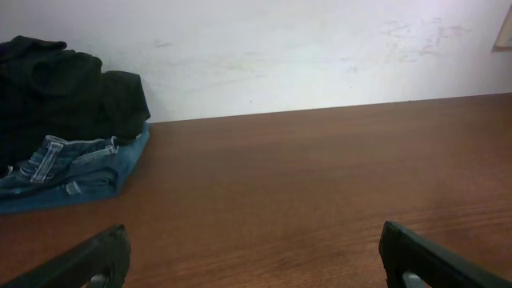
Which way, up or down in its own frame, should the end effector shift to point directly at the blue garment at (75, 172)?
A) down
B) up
A
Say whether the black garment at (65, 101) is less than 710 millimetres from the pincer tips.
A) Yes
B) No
A
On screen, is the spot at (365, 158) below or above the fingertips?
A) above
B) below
A
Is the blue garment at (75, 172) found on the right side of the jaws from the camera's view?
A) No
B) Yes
A
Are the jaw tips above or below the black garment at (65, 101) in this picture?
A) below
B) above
A
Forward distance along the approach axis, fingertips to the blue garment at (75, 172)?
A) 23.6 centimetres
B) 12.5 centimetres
A
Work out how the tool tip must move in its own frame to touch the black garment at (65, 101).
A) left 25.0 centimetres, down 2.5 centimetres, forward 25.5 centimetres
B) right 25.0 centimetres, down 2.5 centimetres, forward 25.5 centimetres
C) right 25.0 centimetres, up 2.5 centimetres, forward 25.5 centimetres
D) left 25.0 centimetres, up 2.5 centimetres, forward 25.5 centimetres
A
